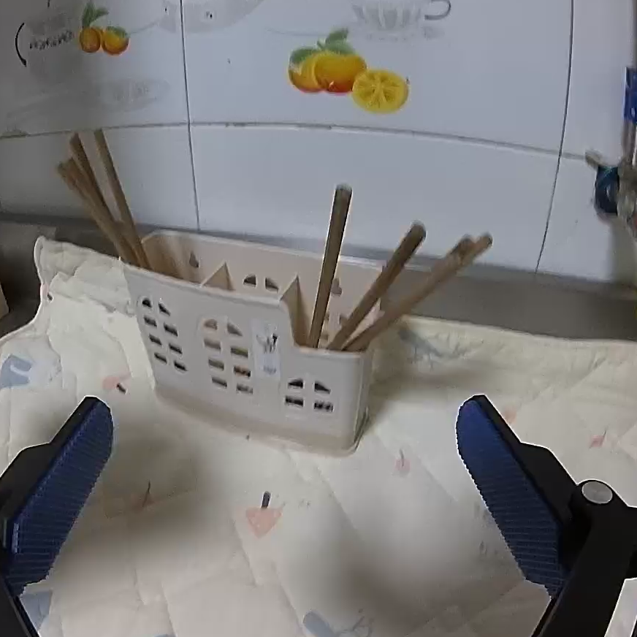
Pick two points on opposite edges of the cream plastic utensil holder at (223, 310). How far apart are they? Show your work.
Real span ≈ 15.1 cm
Opposite edges: (230, 425), (259, 245)
Apparent span = √((259 - 230)² + (425 - 245)²) = 182 px
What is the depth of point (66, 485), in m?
0.083
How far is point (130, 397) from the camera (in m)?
0.397
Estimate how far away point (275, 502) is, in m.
0.302
